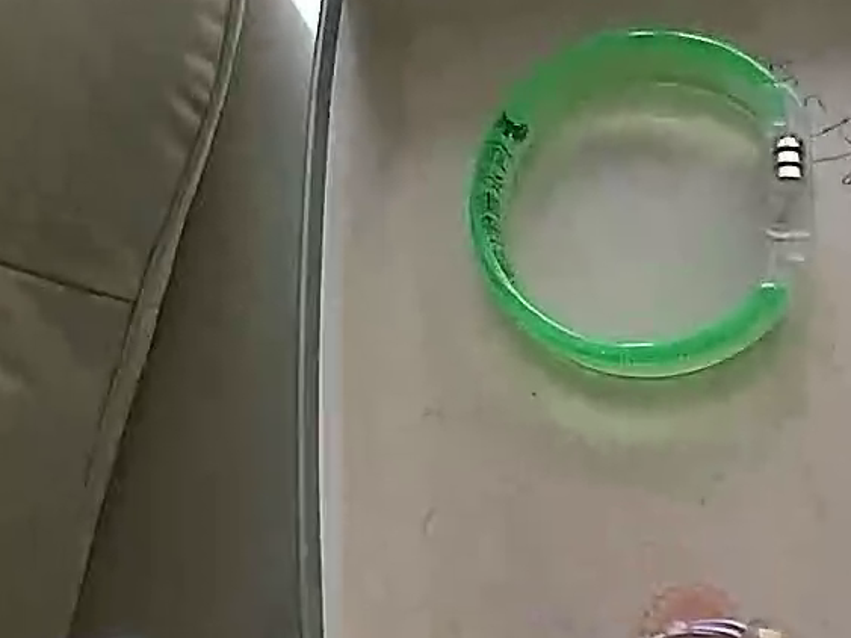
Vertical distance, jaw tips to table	5.6 centimeters
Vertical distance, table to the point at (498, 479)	0.0 centimeters
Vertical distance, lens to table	18.9 centimeters
